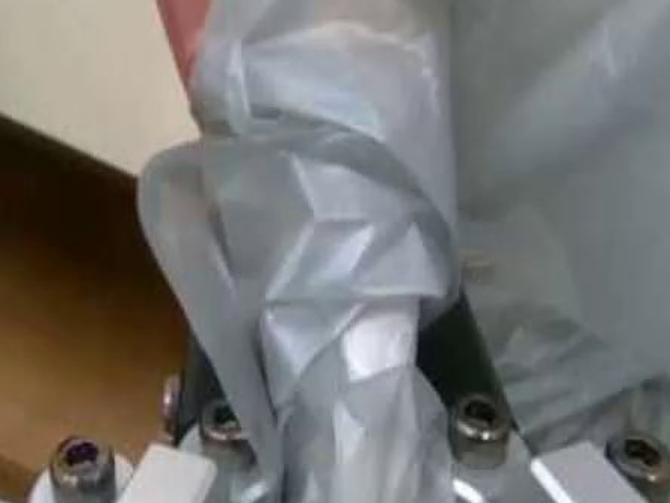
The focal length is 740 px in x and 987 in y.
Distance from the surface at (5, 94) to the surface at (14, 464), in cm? Somewhere around 22.8 centimetres.
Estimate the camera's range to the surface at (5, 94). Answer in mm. The camera is 388 millimetres from the surface at (5, 94).
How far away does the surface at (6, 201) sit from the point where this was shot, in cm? It's roughly 67.8 centimetres from the lens.
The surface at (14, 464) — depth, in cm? Maybe 51.5 centimetres.
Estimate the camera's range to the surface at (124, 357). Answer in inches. Looks like 24.6 inches.
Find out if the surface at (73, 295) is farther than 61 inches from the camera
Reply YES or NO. NO
